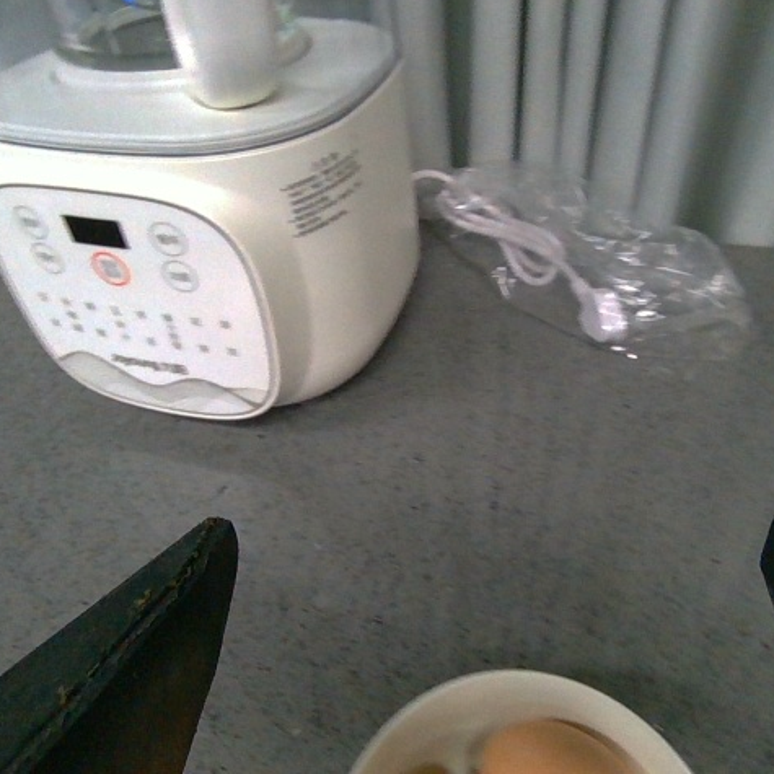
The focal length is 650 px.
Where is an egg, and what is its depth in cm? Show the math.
Position in the image: (538, 745)
Edge pixels: (483, 747), (608, 747)
Size in pixels = 608 − 483 = 125 px
True size ≈ 4.1 cm
Depth = focal length × true size / size in pixels = 650 × 4.1 / 125 = 21.3 cm
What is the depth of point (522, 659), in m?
0.28
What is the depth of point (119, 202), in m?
0.28
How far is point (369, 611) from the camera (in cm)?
29.5
